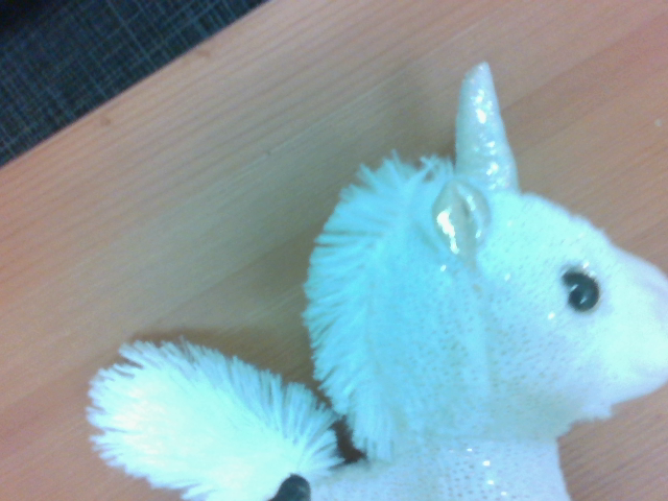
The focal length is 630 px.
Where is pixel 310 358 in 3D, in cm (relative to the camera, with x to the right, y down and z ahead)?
(-0.8, 3.6, 20.0)

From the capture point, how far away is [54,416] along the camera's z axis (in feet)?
0.655

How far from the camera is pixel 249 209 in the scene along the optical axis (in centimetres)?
19.6

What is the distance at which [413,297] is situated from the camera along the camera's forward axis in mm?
157

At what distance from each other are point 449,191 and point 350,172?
4.8cm

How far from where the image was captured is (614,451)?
0.674ft

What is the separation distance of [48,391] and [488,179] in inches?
5.82

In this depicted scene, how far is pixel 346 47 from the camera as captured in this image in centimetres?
19.3

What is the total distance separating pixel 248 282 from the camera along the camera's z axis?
19.8 cm

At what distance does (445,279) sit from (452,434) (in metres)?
0.038

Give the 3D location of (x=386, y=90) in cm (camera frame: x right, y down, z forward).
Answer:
(1.6, -4.7, 19.4)

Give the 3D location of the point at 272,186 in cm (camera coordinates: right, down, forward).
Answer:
(-1.9, -1.8, 19.6)

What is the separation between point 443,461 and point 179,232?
0.102m

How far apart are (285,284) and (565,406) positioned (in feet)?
0.290

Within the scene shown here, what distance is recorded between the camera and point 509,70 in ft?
0.638

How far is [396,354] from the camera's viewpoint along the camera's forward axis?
6.27 inches

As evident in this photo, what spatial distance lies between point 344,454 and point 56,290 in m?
0.101

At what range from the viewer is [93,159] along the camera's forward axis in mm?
193
